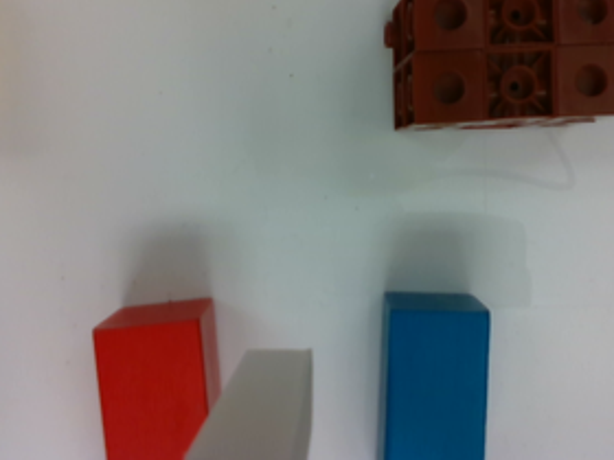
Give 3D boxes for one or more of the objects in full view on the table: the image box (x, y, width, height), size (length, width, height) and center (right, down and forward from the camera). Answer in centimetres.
- brown plastic block: [395, 50, 90, 77], [2.1, 1.9, 3.8], [3.6, -3.9, 19.0] cm

